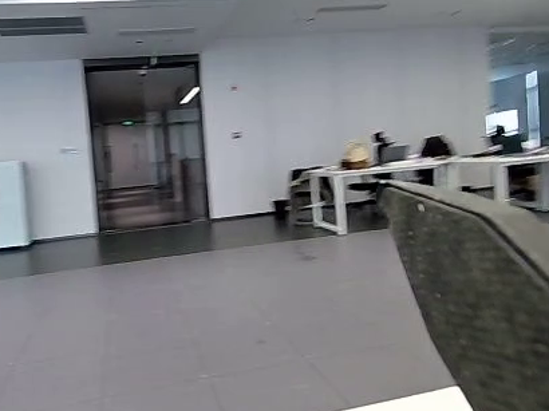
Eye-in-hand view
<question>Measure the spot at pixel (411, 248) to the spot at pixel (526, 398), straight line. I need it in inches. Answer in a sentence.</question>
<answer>The vector from the spot at pixel (411, 248) to the spot at pixel (526, 398) has a length of 1.3 inches.</answer>
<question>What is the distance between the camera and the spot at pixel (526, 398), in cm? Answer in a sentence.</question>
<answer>Looking through the camera, the spot at pixel (526, 398) is about 6.0 centimeters away.</answer>
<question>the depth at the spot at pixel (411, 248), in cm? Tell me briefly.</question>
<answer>The spot at pixel (411, 248) sits 9.0 centimeters from the camera.</answer>
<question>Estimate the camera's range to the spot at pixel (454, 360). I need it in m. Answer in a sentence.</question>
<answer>The spot at pixel (454, 360) lies at roughly 0.079 meters from the camera.</answer>
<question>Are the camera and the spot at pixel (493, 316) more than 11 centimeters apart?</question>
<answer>No.</answer>
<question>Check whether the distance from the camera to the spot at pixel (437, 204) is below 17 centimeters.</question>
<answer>Yes.</answer>
